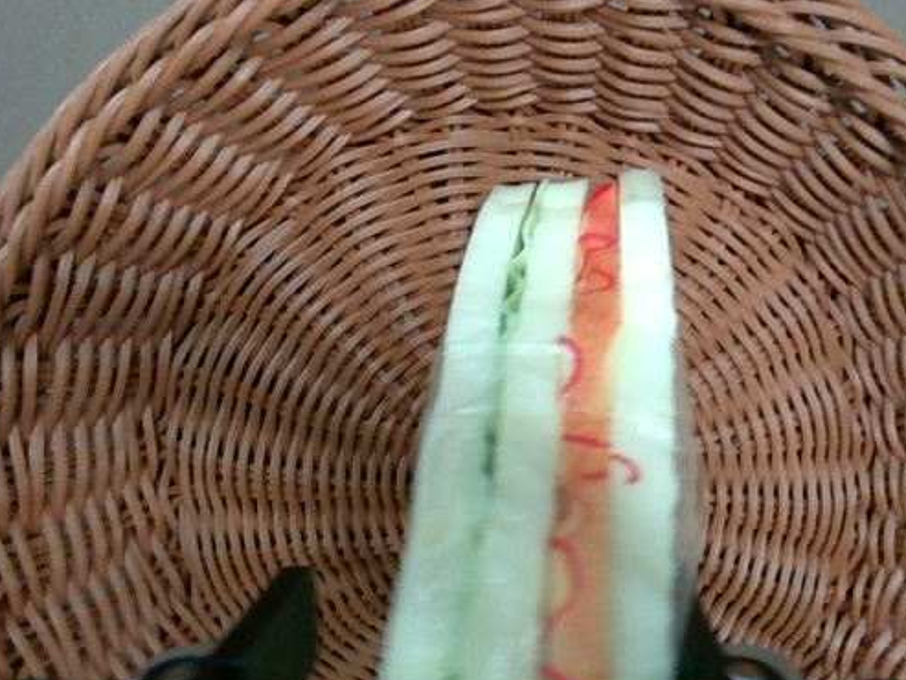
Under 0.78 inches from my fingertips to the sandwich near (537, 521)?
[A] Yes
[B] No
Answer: B
